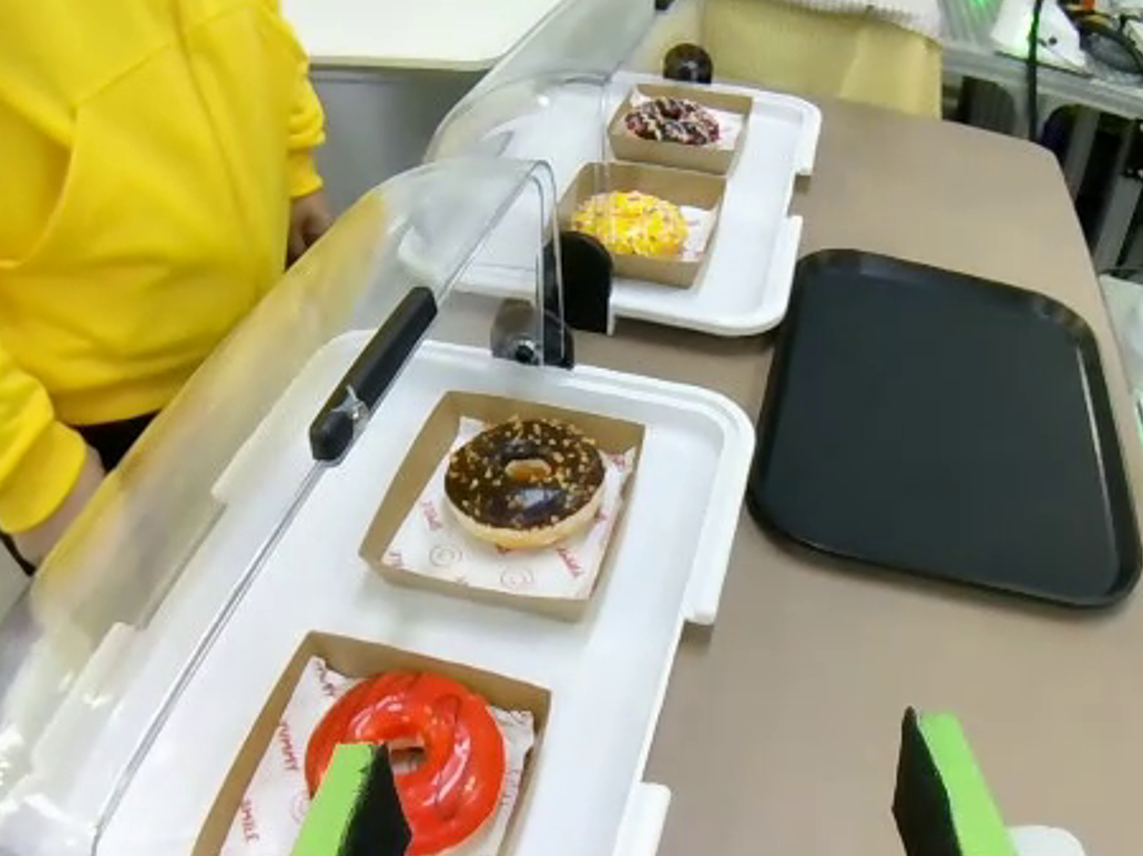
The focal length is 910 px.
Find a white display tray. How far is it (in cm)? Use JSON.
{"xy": [742, 293], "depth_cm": 70.4}
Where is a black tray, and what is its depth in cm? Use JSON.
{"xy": [935, 433], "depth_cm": 61.0}
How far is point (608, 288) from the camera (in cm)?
65.1
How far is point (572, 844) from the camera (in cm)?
40.6
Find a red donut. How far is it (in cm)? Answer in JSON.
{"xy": [420, 712], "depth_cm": 40.5}
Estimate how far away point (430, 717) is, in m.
0.404
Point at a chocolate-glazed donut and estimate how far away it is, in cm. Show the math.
Location: (529, 478)
Endpoints: (445, 483), (600, 483)
Apparent size = 600 - 445 = 155 px
Actual size ≈ 8.9 cm
Depth = focal length * actual size / apparent size = 910 * 8.9 / 155 = 52.3 cm
